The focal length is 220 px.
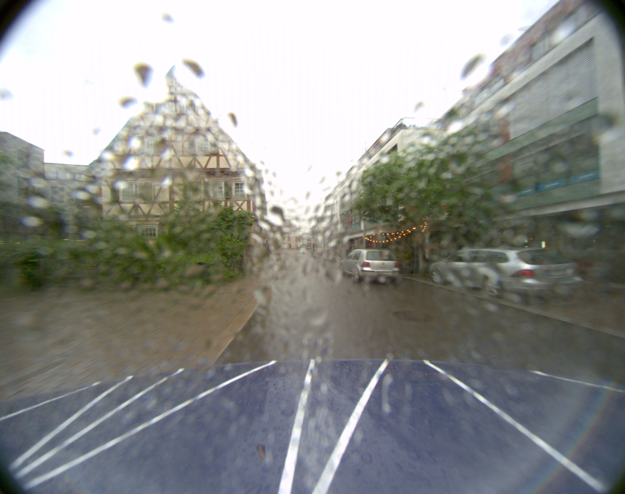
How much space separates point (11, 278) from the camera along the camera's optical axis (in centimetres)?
864

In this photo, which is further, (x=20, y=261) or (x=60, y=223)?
(x=60, y=223)

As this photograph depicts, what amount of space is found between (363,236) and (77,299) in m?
20.6

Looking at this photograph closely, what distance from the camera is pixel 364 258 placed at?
880 centimetres

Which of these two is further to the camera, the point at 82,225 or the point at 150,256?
the point at 82,225

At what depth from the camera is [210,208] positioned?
14.5 meters

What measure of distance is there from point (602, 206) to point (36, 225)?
3844 centimetres

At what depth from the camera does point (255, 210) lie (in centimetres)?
1483

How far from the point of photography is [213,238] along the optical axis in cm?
1306

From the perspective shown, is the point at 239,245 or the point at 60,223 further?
the point at 60,223

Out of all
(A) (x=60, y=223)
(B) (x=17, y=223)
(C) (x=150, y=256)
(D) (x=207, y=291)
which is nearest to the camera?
(D) (x=207, y=291)

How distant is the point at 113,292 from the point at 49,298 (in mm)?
1592

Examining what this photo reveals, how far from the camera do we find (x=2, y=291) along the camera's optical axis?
27.1 feet

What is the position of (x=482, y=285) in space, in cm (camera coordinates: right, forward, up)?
(521, 677, -110)

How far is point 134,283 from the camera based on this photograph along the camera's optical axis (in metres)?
8.22

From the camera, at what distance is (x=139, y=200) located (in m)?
14.4

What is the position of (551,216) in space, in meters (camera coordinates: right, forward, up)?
(10.37, 9.57, 1.46)

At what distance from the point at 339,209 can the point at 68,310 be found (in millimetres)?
26973

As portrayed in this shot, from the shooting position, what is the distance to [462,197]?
31.6 ft

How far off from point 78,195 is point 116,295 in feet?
138

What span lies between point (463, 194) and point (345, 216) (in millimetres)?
18891

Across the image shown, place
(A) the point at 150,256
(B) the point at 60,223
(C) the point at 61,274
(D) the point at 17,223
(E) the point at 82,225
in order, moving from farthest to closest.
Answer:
(E) the point at 82,225
(B) the point at 60,223
(D) the point at 17,223
(C) the point at 61,274
(A) the point at 150,256

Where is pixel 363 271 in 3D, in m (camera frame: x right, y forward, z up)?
(1.90, 8.32, -0.85)
